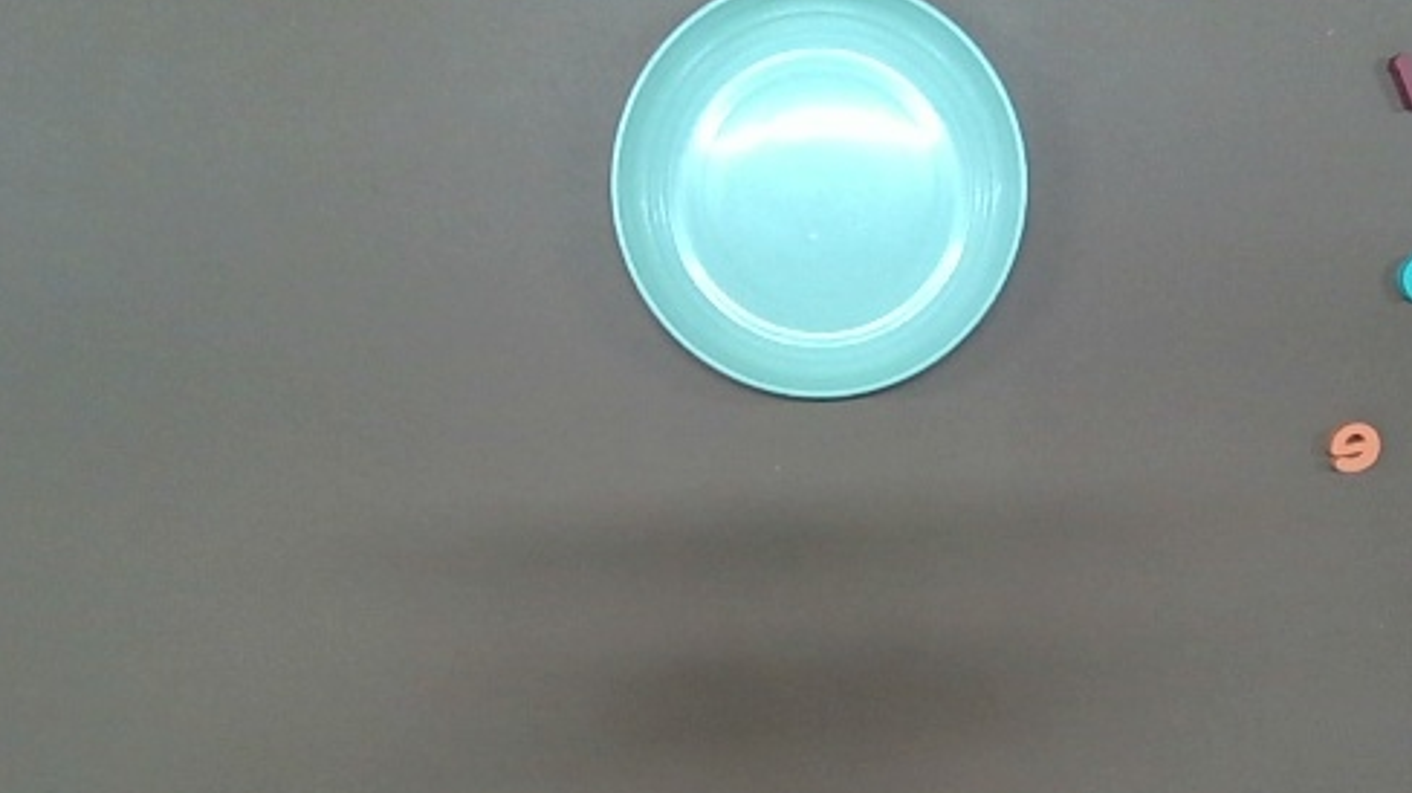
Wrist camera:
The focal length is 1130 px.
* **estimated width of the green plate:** 198 millimeters
